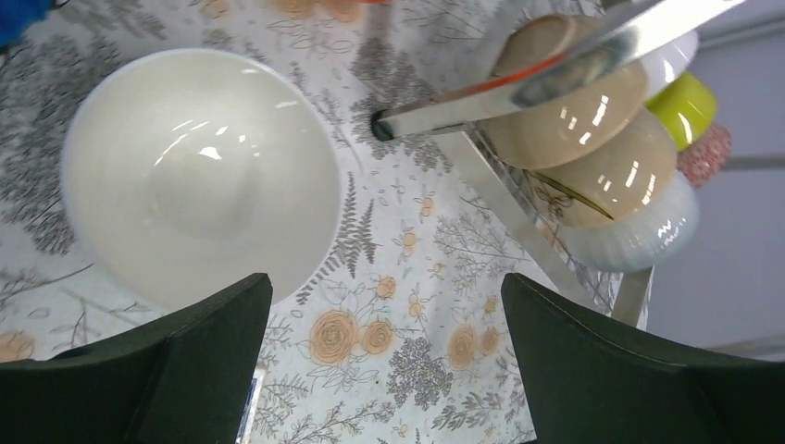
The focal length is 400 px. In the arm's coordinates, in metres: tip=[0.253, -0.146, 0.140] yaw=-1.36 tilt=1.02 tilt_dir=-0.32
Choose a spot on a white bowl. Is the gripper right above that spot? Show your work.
White bowl: pixel (200, 178)
Going straight down, the gripper lands at: (289, 255)
Offset right in the picture ≈ -0.033 m
Offset up in the picture ≈ 0.043 m
Picture right, in the arm's axes = (cos(yaw), sin(yaw)) = (cos(-1.36), sin(-1.36)) = (0.209, -0.978)
Picture up, in the arm's axes = (-sin(yaw), cos(yaw)) = (0.978, 0.209)
Move = offset right · picture right + offset up · picture up = -0.033 · (0.209, -0.978) + 0.043 · (0.978, 0.209) = (0.035, 0.041) m
Goal = tip + move = (0.253, -0.146) + (0.035, 0.041) = (0.288, -0.105) m
Length of the move = √(0.035² + 0.041²) = 0.054 m
Lined up (within 0.02 m)? 0.054 ≥ 0.02, so no
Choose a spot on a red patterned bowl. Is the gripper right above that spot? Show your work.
Red patterned bowl: pixel (704, 156)
Going straight down, the gripper lands at: (289, 255)
Offset right in the picture ≈ 0.404 m
Offset up in the picture ≈ 0.080 m
Picture right, in the arm's axes = (cos(yaw), sin(yaw)) = (cos(-1.36), sin(-1.36)) = (0.209, -0.978)
Picture up, in the arm's axes = (-sin(yaw), cos(yaw)) = (0.978, 0.209)
Move = offset right · picture right + offset up · picture up = 0.404 · (0.209, -0.978) + 0.080 · (0.978, 0.209) = (0.163, -0.378) m
Goal = tip + move = (0.253, -0.146) + (0.163, -0.378) = (0.416, -0.524) m
Length of the move = √(0.163² + (-0.378)²) = 0.412 m
Lined up (within 0.02 m)? 0.412 ≥ 0.02, so no
